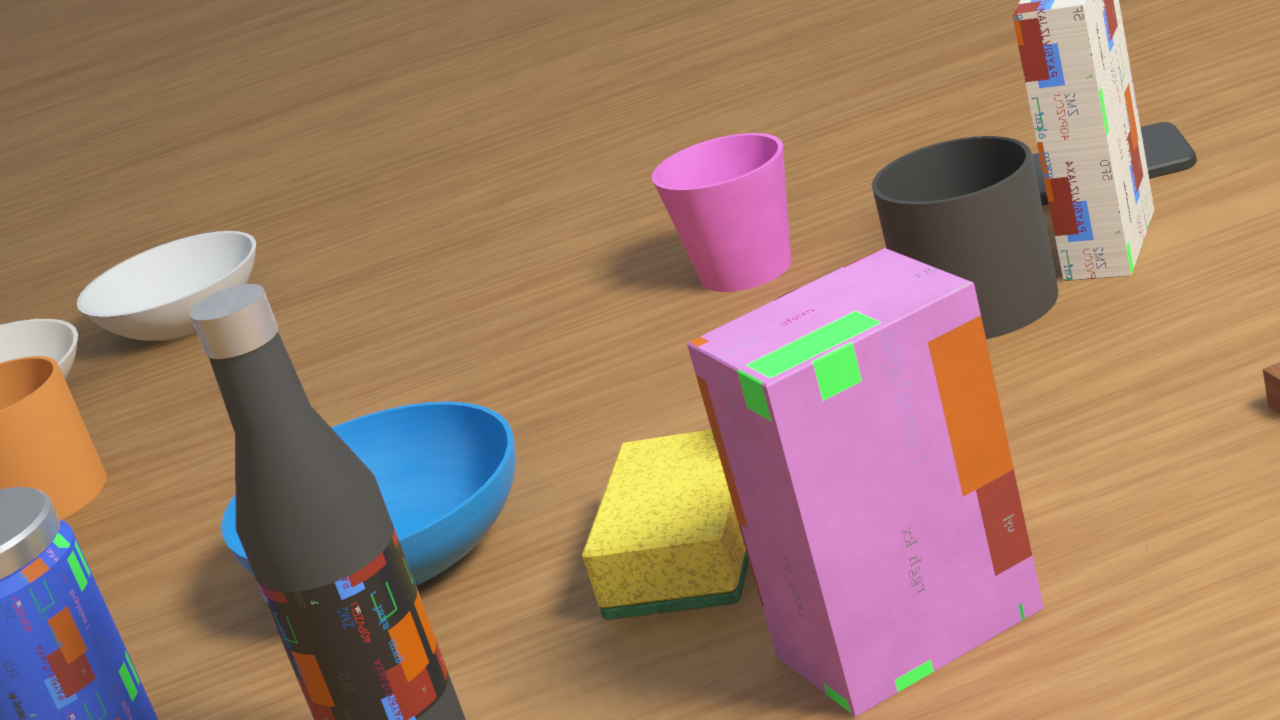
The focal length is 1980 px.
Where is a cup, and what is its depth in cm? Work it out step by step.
Location: (732, 212)
Opposite edges: (677, 231), (785, 195)
Span in the image = sqrt((785 - 677)^2 + (231 - 195)^2) = 114 px
Actual span: about 7.0 cm
Depth = focal length * actual span / span in the image = 1980 * 7.0 / 114 = 121.6 cm
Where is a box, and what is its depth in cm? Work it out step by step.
Location: (870, 475)
Opposite edges: (820, 278), (932, 671)
Span in the image = sqrt((932 - 820)^2 + (671 - 278)^2) = 409 px
Actual span: about 17.0 cm
Depth = focal length * actual span / span in the image = 1980 * 17.0 / 409 = 82.3 cm
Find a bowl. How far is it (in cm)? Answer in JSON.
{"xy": [167, 283], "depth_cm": 148.3}
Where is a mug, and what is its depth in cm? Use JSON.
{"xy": [974, 224], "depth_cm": 105.4}
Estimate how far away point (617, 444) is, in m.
1.089
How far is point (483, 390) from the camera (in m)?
1.199
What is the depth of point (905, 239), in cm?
107.5
